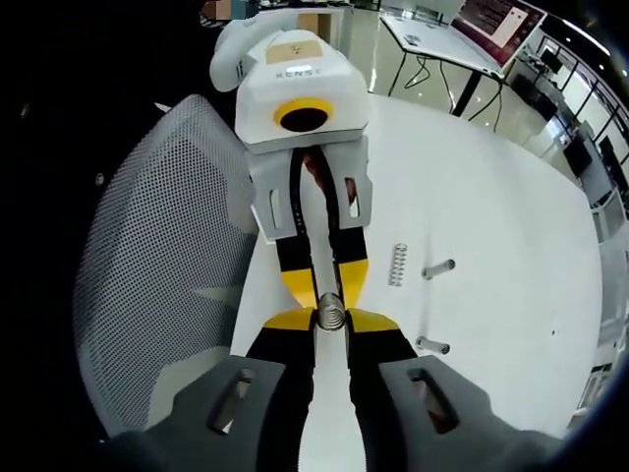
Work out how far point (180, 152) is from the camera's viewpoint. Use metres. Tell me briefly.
Point (180, 152) has a depth from the camera of 0.163 metres.

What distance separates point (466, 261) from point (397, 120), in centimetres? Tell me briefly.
The Euclidean distance from point (466, 261) to point (397, 120) measures 30.0 centimetres.

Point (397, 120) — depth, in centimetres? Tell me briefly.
Along the camera's viewing axis, point (397, 120) is 36.9 centimetres out.

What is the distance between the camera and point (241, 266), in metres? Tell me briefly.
Measured from the camera, point (241, 266) is 0.265 metres away.

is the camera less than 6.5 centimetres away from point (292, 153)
No.

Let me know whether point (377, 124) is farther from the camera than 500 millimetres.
No.

